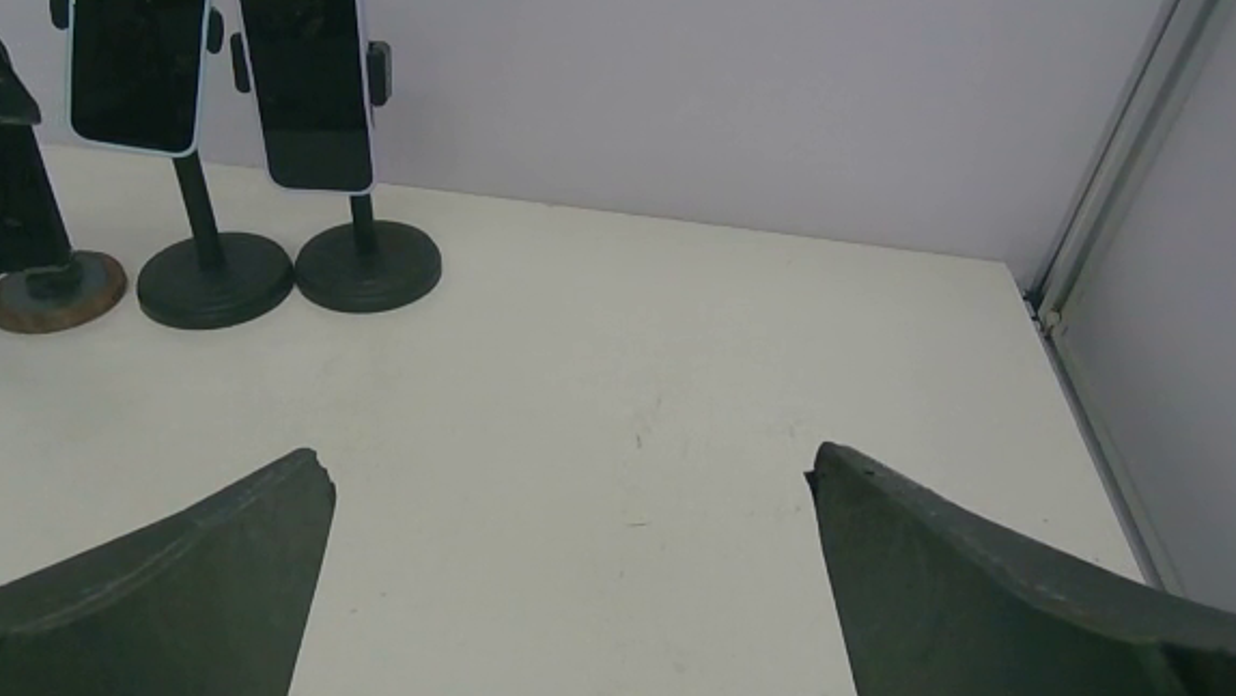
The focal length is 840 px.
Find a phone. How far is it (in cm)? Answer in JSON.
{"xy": [302, 9], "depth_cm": 49.0}
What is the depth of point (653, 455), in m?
0.522
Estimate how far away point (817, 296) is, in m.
0.667
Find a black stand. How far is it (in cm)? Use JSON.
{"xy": [216, 279], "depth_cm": 61.9}
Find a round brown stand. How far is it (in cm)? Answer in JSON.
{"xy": [33, 300], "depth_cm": 59.5}
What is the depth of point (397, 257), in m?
0.651
